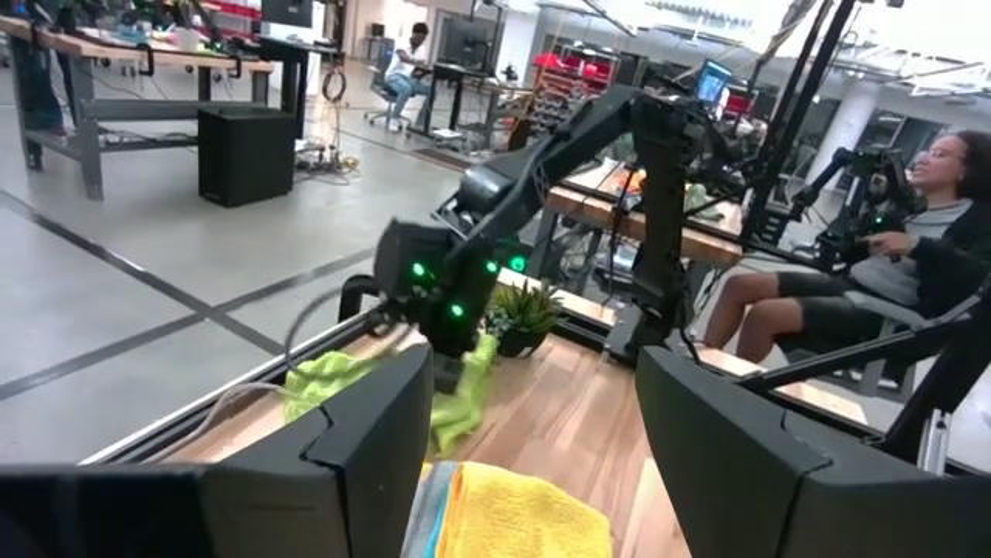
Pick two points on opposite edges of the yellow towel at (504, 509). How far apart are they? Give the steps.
True span ≈ 12.4 cm
Edges: (446, 509), (592, 509)
Span in the image = 592 − 446 = 146 px
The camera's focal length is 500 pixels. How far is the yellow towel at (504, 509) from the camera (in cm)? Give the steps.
Depth = focal length × true span / span in the image = 500 × 12.4 / 146 = 42.5 cm
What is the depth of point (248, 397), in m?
0.551
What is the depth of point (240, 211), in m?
3.277
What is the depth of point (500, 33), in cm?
512.9
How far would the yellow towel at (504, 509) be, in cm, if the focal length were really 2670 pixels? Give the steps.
Depth = focal length × true span / span in the image = 2670 × 12.4 / 146 = 226.8 cm
